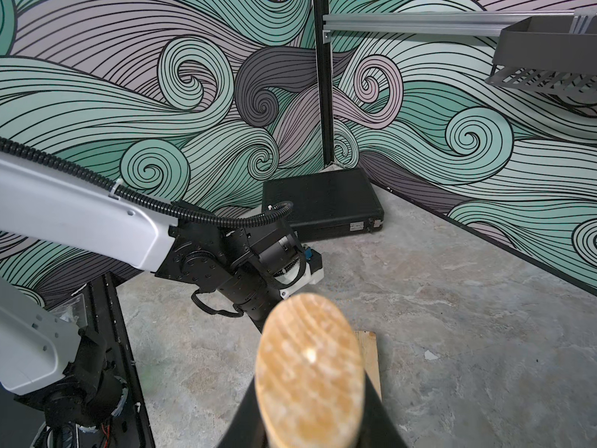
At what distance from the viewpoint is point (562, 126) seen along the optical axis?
42.4cm

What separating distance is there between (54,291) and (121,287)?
5.30 inches

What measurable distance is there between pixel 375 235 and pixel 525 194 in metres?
0.32

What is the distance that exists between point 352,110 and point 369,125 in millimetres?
74

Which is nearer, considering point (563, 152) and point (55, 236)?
point (55, 236)

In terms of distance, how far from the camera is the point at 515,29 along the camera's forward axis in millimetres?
352

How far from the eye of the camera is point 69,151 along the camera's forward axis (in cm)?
50.0

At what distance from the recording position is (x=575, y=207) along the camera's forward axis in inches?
17.84

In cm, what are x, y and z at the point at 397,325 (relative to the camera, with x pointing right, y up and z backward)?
(18.6, -17.6, -46.4)

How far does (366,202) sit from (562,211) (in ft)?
1.24

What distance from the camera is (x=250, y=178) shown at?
0.78 metres

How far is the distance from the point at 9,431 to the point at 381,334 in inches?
23.71

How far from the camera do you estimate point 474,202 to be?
59.8 cm

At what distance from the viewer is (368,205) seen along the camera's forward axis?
628 millimetres

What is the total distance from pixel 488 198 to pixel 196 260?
63.1 cm

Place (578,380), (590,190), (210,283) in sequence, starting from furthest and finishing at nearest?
(590,190), (578,380), (210,283)

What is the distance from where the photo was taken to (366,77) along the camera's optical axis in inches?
27.31

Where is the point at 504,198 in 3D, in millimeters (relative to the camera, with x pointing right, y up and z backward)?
(458, 52, -542)

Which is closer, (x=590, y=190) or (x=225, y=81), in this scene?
(x=590, y=190)

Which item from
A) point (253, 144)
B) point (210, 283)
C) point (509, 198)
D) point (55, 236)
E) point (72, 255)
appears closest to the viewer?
point (55, 236)

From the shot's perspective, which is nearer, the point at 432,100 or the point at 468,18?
the point at 468,18

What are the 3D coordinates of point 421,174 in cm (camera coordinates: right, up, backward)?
(33.9, 12.8, -68.0)

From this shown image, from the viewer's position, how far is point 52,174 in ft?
0.70
